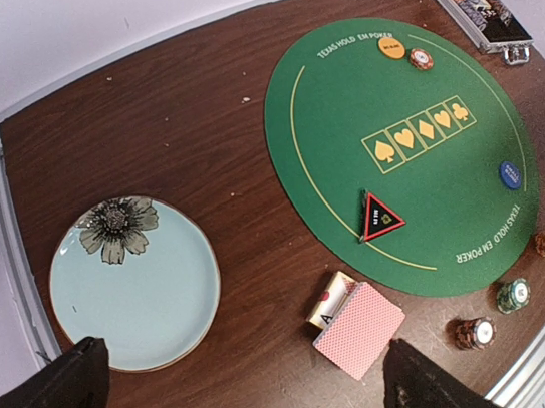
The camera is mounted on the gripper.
Need the left-right offset of the triangular marker near column 382, row 220 wrt the fingertips. Give it in cm.
Answer:
right: 16.9 centimeters
What is the remaining forward travel for the fingers to reach the triangular marker near column 382, row 220? Give it in cm.
Answer:
roughly 27.3 centimeters
